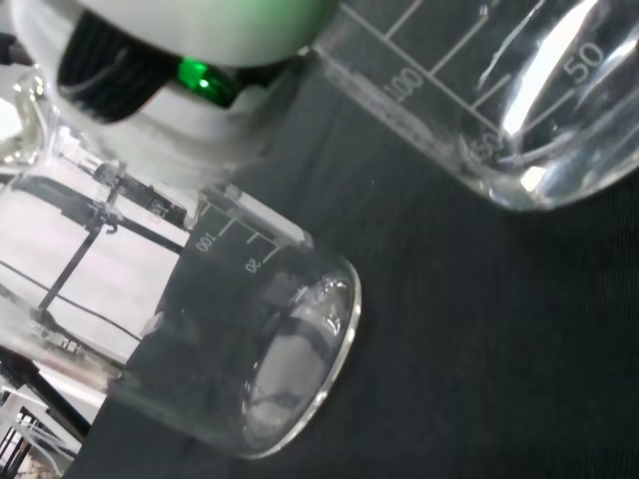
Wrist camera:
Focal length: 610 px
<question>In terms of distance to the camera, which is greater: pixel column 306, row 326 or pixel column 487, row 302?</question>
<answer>pixel column 306, row 326</answer>
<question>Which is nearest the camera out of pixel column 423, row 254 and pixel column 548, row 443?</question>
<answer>pixel column 548, row 443</answer>
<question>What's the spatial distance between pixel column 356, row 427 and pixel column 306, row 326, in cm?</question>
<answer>3.5</answer>
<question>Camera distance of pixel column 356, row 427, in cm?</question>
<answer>13.5</answer>
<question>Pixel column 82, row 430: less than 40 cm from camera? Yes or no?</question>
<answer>No.</answer>
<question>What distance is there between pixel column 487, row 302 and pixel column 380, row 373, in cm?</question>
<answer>3.2</answer>
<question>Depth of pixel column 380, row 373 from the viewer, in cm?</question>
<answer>13.8</answer>
